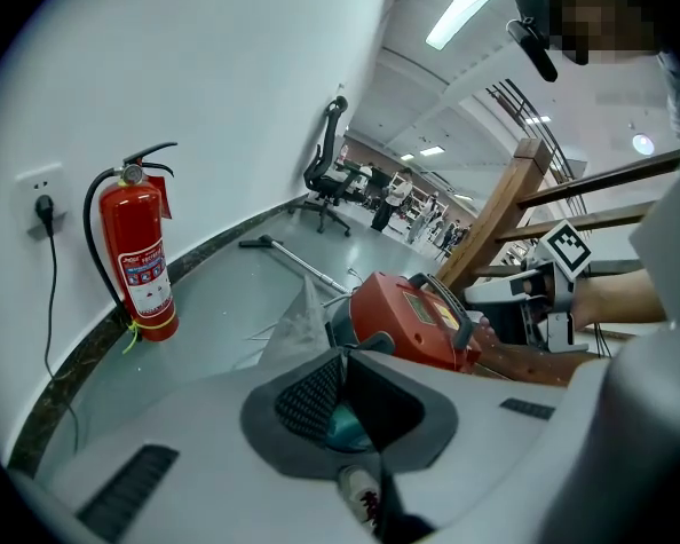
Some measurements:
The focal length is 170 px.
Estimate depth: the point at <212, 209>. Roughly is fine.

58 cm.

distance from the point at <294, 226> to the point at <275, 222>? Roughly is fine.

17 cm.

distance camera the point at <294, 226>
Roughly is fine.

140 cm.

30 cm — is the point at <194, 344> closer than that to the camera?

Nope.

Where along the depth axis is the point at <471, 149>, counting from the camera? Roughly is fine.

265 cm.

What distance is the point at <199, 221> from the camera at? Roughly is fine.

53 cm.

